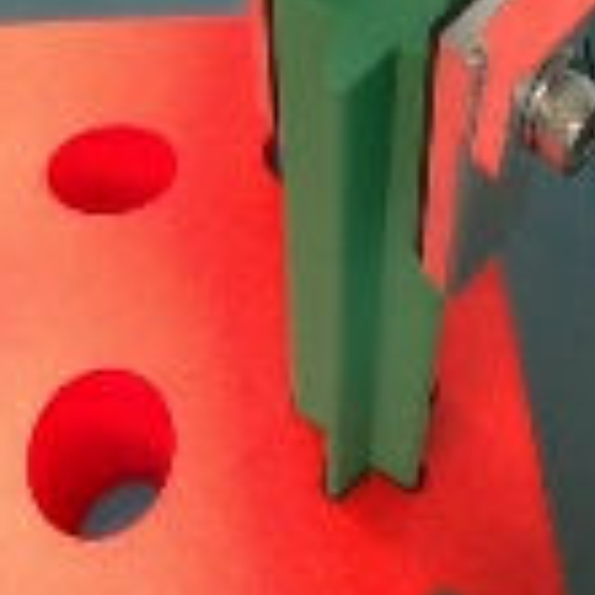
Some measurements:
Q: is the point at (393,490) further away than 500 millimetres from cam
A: no
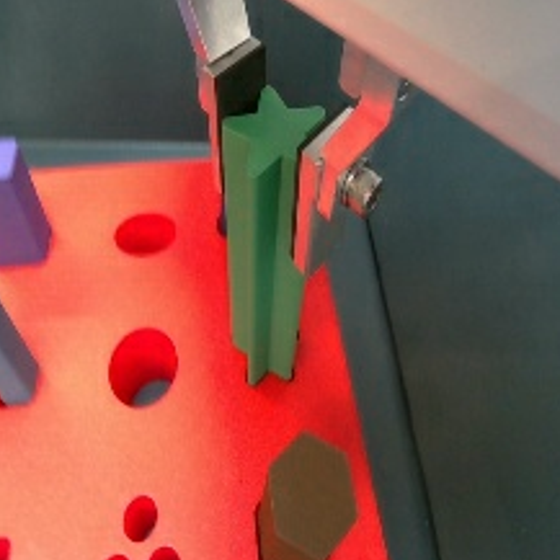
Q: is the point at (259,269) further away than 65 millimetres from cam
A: yes
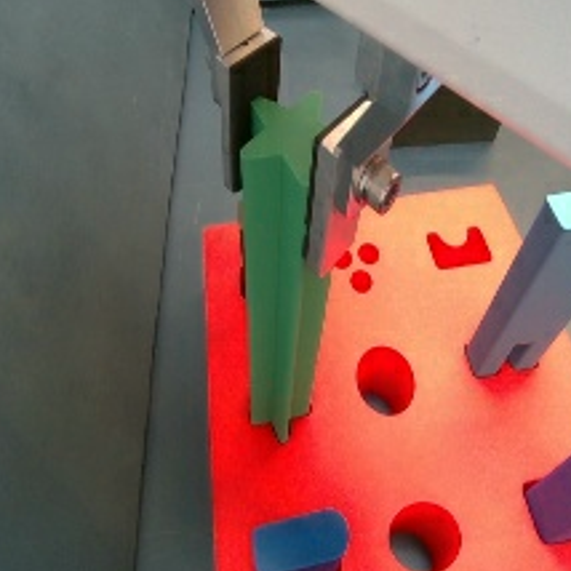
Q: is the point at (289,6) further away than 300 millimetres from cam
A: yes
